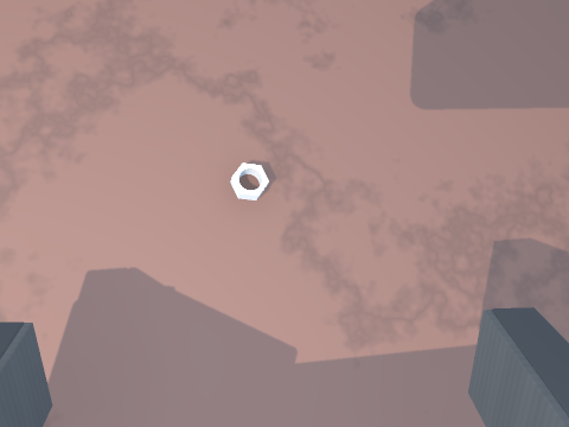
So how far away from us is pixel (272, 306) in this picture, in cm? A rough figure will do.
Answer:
Around 15 cm.
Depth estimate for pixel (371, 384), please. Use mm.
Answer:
149 mm, roughly.
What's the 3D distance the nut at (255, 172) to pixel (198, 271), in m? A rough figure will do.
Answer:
It's about 0.03 m.
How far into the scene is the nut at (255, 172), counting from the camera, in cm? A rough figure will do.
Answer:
Roughly 16 cm from the viewpoint.
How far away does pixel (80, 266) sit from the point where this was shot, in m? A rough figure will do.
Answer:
I'd estimate 0.14 m.
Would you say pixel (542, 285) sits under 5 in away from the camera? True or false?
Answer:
False
